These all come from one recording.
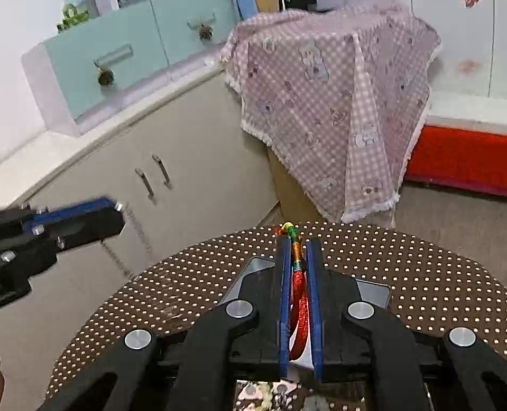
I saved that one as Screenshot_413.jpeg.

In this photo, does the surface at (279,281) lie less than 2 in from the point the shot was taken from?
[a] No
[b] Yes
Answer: a
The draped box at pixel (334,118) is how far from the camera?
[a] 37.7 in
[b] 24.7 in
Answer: a
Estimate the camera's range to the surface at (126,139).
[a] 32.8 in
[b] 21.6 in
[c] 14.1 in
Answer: a
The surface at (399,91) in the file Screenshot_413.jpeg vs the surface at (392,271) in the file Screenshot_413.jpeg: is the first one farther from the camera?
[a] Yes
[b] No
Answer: a
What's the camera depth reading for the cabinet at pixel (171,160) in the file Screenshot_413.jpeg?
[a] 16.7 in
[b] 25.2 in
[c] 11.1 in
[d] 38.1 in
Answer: d
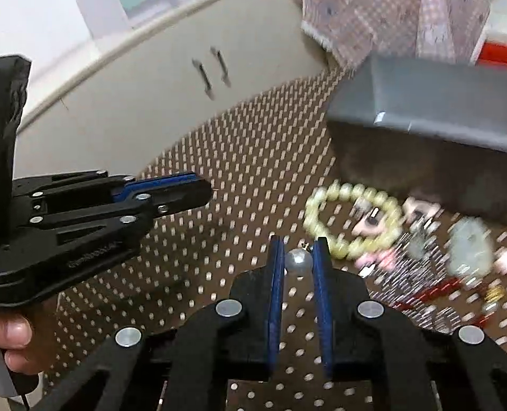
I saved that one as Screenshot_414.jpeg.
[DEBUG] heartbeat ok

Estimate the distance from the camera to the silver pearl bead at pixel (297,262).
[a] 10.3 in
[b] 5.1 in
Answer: b
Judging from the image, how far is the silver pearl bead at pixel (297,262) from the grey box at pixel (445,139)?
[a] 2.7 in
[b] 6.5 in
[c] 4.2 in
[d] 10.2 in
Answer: c
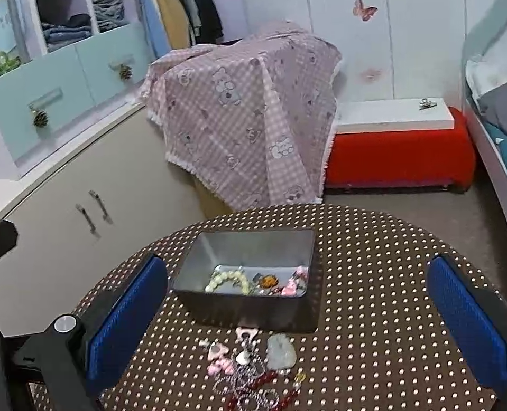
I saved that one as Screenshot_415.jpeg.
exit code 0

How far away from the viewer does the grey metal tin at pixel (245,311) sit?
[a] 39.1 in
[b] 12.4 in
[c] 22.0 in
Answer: b
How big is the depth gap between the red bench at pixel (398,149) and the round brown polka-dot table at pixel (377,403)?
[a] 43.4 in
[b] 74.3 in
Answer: a
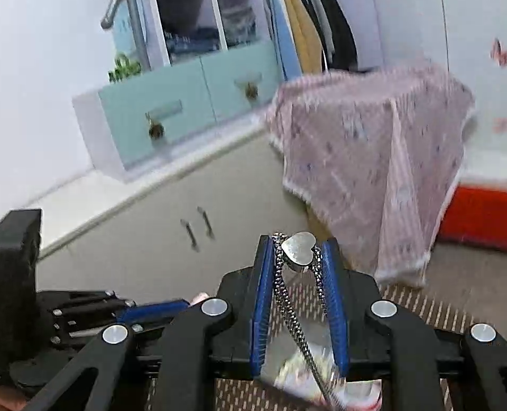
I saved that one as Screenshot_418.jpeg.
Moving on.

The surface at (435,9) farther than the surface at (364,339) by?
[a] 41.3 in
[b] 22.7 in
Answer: a
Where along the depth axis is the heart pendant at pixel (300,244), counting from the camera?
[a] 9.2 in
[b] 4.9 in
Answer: b
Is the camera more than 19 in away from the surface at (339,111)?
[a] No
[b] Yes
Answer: b
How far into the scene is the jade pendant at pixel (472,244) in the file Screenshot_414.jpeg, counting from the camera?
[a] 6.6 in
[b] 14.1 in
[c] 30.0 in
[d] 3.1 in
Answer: a
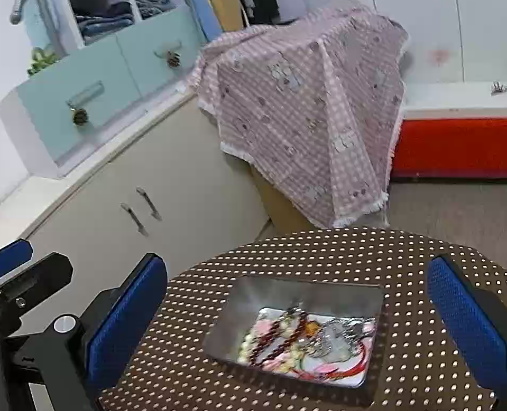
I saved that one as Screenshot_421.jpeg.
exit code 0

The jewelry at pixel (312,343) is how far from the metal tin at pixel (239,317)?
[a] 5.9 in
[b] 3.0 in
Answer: b
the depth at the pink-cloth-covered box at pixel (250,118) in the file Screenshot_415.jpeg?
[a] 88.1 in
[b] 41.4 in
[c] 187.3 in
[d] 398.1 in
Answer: b
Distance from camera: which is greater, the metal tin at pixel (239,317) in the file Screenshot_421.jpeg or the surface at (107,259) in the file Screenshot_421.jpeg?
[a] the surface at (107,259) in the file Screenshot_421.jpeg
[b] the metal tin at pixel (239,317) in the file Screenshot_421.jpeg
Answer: a
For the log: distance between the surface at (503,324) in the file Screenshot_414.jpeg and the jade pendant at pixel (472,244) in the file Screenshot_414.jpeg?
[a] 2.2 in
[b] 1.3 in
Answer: a
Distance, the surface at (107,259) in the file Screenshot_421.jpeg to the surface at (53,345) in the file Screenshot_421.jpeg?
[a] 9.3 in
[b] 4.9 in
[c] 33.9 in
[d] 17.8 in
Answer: c
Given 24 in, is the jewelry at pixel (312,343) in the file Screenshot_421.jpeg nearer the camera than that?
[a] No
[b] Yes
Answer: b
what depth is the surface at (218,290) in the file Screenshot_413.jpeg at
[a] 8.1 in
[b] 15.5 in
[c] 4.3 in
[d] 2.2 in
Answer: b
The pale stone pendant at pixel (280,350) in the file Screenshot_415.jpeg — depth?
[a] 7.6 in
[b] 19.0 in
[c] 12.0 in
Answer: c
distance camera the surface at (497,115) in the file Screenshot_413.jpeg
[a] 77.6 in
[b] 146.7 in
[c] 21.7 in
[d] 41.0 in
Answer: d
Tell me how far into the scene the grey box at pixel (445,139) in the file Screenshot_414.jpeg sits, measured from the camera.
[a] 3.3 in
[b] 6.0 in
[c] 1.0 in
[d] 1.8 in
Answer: b
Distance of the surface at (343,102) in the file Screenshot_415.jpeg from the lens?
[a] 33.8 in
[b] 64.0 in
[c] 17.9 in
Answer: b
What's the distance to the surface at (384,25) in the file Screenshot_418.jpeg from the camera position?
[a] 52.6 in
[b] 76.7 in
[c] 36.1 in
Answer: a
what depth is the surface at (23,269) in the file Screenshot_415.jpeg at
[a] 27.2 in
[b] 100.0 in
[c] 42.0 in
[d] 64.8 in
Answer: a
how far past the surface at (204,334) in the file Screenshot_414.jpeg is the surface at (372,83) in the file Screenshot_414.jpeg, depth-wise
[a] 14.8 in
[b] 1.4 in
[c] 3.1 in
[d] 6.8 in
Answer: d
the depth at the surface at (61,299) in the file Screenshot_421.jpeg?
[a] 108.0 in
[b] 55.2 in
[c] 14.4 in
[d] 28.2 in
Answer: d
